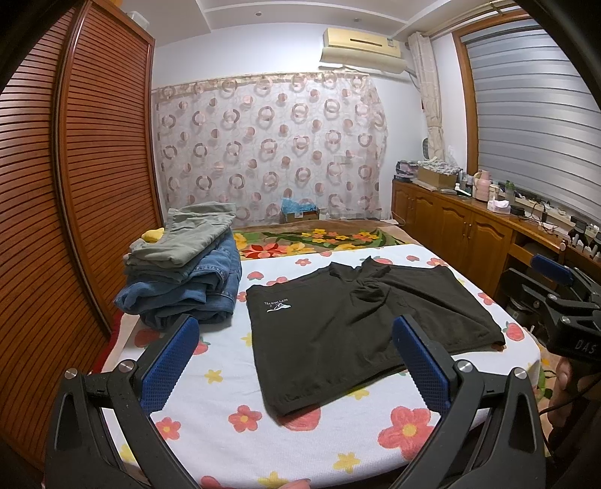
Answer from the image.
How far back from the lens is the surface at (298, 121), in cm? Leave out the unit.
187.1

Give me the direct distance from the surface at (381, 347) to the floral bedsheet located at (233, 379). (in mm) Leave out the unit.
188

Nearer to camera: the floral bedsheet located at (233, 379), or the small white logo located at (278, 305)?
floral bedsheet

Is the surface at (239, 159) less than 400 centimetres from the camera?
yes

